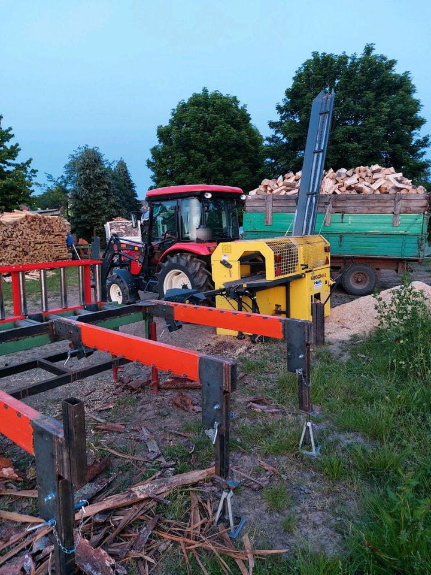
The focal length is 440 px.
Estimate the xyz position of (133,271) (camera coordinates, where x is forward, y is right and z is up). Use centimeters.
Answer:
(888, -166, 32)

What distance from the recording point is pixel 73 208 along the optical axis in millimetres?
27344

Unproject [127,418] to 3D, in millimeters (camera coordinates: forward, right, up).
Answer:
(4078, -817, -1210)

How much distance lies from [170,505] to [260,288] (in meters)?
3.77

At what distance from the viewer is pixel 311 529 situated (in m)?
2.58

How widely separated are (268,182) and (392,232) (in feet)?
12.5

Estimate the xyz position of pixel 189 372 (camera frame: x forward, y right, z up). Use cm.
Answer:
(240, -14, -46)

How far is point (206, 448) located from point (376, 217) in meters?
7.53

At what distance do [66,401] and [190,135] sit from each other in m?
24.6

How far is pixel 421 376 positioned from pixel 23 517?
3623 millimetres

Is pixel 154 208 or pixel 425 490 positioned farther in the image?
pixel 154 208

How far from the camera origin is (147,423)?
3975 millimetres

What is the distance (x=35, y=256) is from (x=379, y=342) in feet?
46.7

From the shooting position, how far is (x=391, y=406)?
386cm

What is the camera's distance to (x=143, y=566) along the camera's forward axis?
2.33m

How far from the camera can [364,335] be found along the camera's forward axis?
20.4 ft

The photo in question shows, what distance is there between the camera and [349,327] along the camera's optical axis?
6762 millimetres

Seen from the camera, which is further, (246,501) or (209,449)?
(209,449)

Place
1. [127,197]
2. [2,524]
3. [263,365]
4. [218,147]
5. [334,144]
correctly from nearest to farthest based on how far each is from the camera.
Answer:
1. [2,524]
2. [263,365]
3. [334,144]
4. [218,147]
5. [127,197]

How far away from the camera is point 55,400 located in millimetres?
4520

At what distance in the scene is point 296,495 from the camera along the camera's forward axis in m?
2.89

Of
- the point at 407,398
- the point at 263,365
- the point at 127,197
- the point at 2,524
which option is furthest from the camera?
the point at 127,197

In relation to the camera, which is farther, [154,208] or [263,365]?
[154,208]
